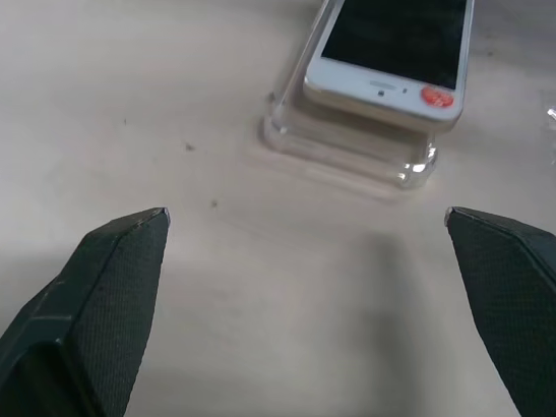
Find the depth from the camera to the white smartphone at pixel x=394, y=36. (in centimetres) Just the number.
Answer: 15.5
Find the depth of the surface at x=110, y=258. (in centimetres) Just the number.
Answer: 6.8
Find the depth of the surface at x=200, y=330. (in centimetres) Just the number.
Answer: 10.4
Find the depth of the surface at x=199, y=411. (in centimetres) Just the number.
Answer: 9.2
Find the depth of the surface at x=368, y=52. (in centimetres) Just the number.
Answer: 14.9
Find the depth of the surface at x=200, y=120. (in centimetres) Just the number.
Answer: 14.7
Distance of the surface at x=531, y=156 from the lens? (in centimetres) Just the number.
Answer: 14.9
